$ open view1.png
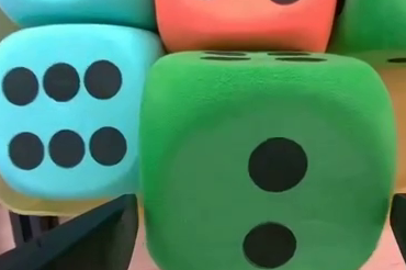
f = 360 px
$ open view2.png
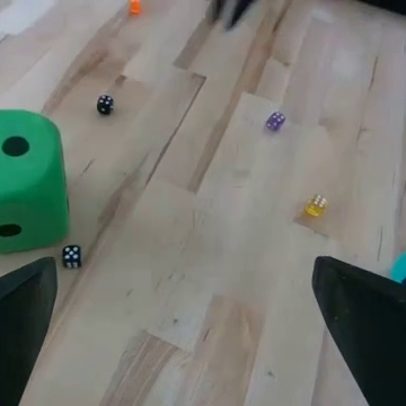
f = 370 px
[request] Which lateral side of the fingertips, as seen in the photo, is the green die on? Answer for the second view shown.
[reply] left
